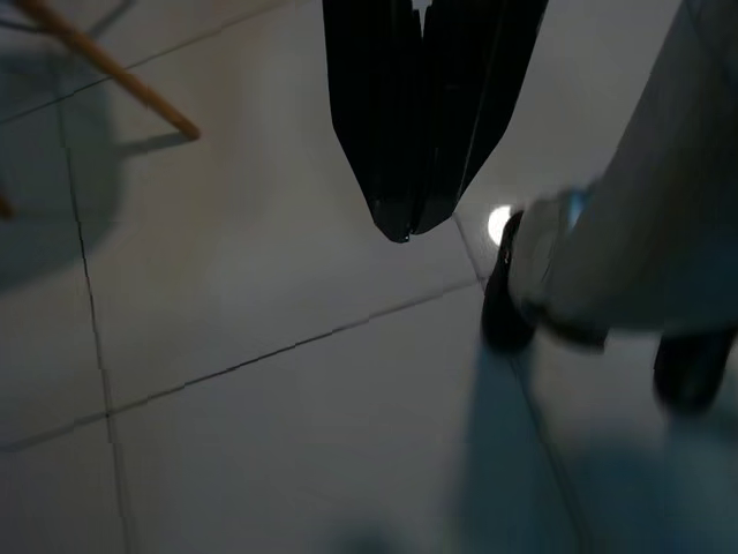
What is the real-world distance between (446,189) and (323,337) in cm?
54.2

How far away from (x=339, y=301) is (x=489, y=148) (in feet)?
1.756

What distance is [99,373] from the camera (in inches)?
25.06

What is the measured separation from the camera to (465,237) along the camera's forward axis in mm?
599

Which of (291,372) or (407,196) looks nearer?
(407,196)

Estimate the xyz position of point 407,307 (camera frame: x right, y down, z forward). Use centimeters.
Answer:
(5.0, 4.6, 60.4)

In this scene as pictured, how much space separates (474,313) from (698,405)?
0.843 ft

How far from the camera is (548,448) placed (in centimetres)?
58.5

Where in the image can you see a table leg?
(104, 68)

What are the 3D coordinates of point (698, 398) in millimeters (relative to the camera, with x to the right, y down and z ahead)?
(345, 133, 488)

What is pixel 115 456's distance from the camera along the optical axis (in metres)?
0.628

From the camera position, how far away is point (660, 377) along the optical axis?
480 millimetres

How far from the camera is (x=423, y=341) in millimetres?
605

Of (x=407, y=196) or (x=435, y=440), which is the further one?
(x=435, y=440)

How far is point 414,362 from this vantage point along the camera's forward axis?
0.607 m

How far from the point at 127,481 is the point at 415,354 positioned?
42.5 centimetres

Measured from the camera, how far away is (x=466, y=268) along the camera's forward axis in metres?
0.601
